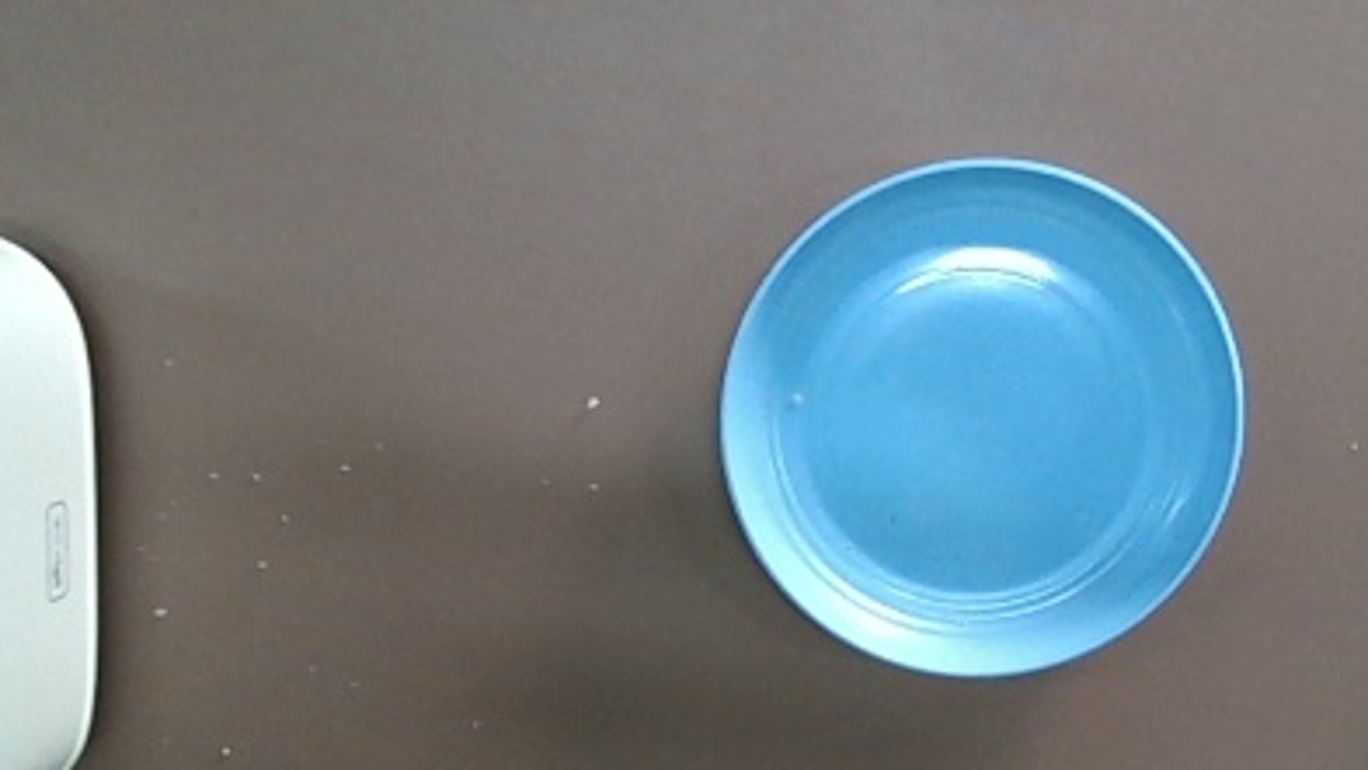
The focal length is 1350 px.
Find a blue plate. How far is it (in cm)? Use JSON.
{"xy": [983, 378], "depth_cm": 52.9}
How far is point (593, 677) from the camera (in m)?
0.559
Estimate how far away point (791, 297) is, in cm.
51.4
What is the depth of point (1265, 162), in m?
0.519
